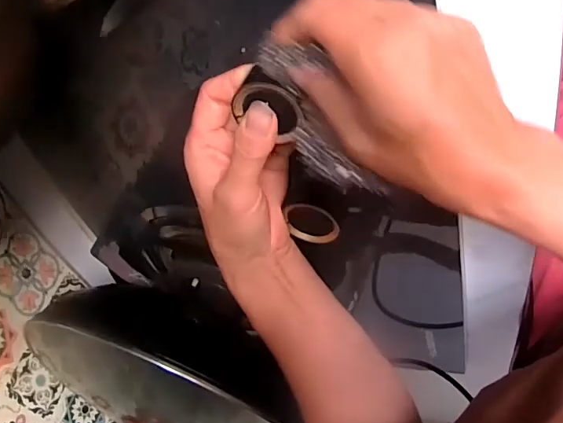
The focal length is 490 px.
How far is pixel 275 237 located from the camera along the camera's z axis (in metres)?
0.316

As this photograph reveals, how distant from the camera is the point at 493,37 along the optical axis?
222 millimetres

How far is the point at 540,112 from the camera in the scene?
239 mm

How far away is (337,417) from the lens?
32.4cm

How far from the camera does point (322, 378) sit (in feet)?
1.081

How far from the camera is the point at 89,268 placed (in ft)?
2.020

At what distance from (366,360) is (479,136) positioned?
203 mm

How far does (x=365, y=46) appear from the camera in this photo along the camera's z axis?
173mm

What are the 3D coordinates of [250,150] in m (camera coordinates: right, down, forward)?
(-0.017, -0.033, 0.260)

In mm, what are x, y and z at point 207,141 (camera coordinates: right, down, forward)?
(-45, -41, 288)

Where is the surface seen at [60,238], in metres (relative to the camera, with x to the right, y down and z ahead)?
(-0.292, 0.041, 0.591)

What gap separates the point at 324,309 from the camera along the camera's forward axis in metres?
0.331

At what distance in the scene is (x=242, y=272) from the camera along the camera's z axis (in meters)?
0.313
